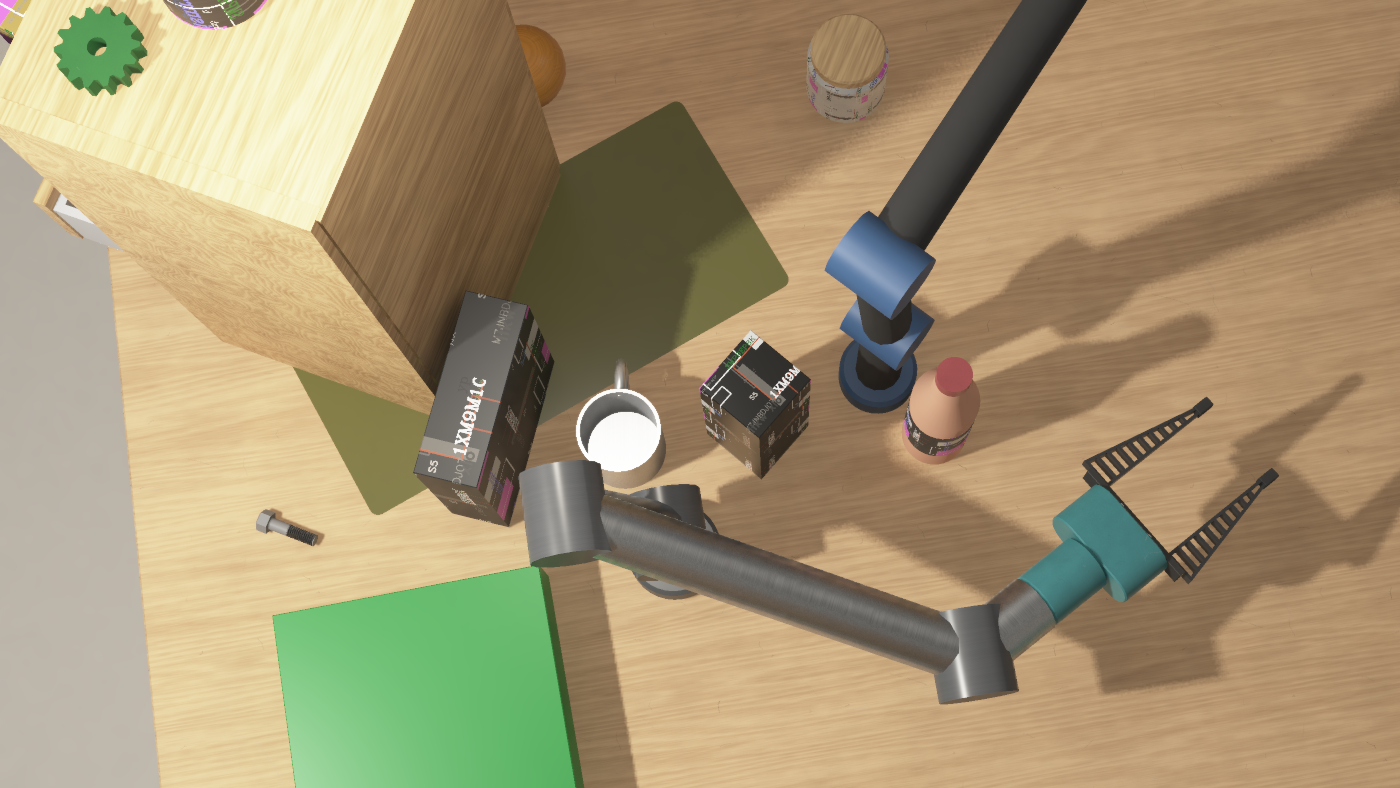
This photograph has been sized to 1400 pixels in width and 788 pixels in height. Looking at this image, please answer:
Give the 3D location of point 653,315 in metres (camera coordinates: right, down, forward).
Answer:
(-0.044, -0.075, 1.881)

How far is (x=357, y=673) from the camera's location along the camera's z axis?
1737 mm

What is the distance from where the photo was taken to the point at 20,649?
269.0cm

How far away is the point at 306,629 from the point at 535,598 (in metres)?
0.205

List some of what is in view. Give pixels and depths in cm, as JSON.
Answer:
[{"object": "mug", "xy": [622, 434], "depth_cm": 185.2}]

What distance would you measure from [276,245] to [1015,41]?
0.566 metres

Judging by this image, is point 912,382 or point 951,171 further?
point 912,382

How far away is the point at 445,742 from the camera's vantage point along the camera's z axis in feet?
5.644

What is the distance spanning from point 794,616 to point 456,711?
343 millimetres

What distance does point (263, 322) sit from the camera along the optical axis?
5.578 ft

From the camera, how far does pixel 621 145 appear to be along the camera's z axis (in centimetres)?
192.2

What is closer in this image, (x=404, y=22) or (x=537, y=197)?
(x=404, y=22)

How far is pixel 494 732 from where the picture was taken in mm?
1720

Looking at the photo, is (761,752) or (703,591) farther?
(761,752)

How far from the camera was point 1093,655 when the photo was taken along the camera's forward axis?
1791 millimetres

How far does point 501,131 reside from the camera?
64.96 inches

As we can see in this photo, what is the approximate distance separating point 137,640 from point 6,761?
9.20 inches

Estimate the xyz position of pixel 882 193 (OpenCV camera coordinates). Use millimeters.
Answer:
(176, -193, 1900)
